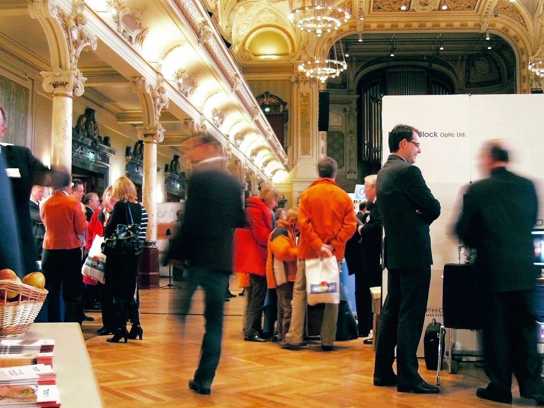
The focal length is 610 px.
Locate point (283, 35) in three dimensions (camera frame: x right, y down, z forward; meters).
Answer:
(0.43, -6.09, 22.11)

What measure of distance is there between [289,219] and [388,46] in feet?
65.5

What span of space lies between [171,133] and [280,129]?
7749mm

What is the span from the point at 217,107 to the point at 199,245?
12.1m

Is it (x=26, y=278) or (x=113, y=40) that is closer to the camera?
(x=26, y=278)

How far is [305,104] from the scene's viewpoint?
2215cm

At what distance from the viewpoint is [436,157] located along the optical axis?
15.1 ft

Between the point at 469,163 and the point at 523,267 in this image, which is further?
the point at 469,163

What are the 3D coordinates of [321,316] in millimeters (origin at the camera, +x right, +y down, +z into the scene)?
(452, 1026, 5597)

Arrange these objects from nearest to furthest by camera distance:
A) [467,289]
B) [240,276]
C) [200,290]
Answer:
1. [467,289]
2. [240,276]
3. [200,290]

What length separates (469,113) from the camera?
462 cm

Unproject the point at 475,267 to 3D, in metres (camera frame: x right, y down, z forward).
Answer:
(1.14, 0.36, 3.42)

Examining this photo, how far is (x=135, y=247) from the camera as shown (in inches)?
196

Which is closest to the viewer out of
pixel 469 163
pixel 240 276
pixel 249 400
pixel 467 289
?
pixel 249 400

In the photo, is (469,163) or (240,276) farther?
(240,276)

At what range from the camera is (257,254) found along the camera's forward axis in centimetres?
558

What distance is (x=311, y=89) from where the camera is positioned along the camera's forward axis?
2218 centimetres

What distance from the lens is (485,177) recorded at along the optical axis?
3504mm

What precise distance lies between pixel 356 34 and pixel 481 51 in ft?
16.2

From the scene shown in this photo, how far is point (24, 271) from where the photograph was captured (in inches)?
104

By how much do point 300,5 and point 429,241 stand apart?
17789mm

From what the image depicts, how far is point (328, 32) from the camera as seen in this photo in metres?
21.4

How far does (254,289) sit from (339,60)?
779 inches
